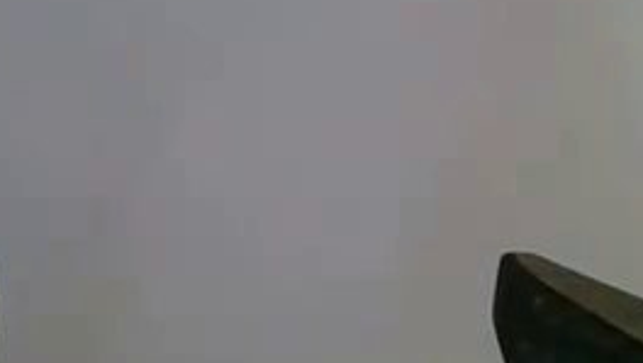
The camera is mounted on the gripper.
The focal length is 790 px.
Question: Depth-wise, which is further back, pixel (35, 37) or pixel (639, 176)?
Options: pixel (35, 37) | pixel (639, 176)
Answer: pixel (639, 176)

Question: distance from camera to pixel (600, 235)?
Options: 7.1in | 13.1in
Answer: 13.1in

Question: For this image, is pixel (461, 283) less than 20in away from the camera?
Options: Yes | No
Answer: Yes

Question: what depth is pixel (522, 230) at
Options: 6.4in | 1.7in | 3.3in | 12.5in
Answer: 12.5in

